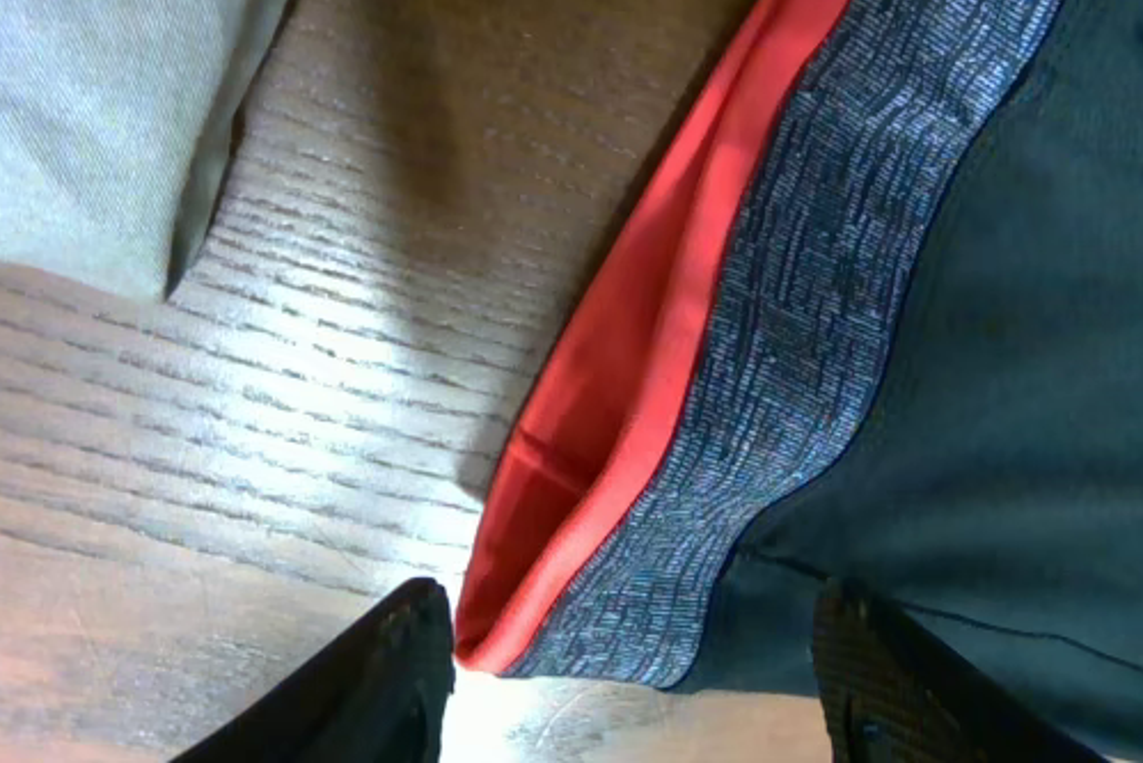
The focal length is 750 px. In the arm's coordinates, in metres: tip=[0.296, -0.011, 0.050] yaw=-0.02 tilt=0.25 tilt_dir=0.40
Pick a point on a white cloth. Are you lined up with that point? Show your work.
White cloth: pixel (83, 42)
Going straight down, the gripper lands at: (568, 428)
Error right in the image ≈ -0.058 m
Error up in the image ≈ 0.068 m
Image right, in the arm's axes = (cos(yaw), sin(yaw)) = (cos(-0.02), sin(-0.02)) = (1.000, -0.020)
Image up, in the arm's axes = (-sin(yaw), cos(yaw)) = (0.020, 1.000)
Move = error right × image right + error up × image up = -0.058 × (1.000, -0.020) + 0.068 × (0.020, 1.000) = (-0.057, 0.069) m
Goal = tip + move = (0.296, -0.011) + (-0.057, 0.069) = (0.239, 0.058) m
Distance to move = √((-0.057)² + 0.069²) = 0.089 m
Lined up (within 0.02 m)? 0.089 ≥ 0.02, so no
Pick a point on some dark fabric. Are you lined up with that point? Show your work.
Dark fabric: pixel (912, 72)
Going straight down, the gripper lands at: (568, 428)
Error right in the image ≈ 0.065 m
Error up in the image ≈ 0.065 m
Image right, in the arm's axes = (cos(yaw), sin(yaw)) = (cos(-0.02), sin(-0.02)) = (1.000, -0.020)
Image up, in the arm's axes = (-sin(yaw), cos(yaw)) = (0.020, 1.000)
Move = error right × image right + error up × image up = 0.065 × (1.000, -0.020) + 0.065 × (0.020, 1.000) = (0.066, 0.064) m
Goal = tip + move = (0.296, -0.011) + (0.066, 0.064) = (0.362, 0.053) m
Distance to move = √(0.066² + 0.064²) = 0.092 m
Lined up (within 0.02 m)? 0.092 ≥ 0.02, so no
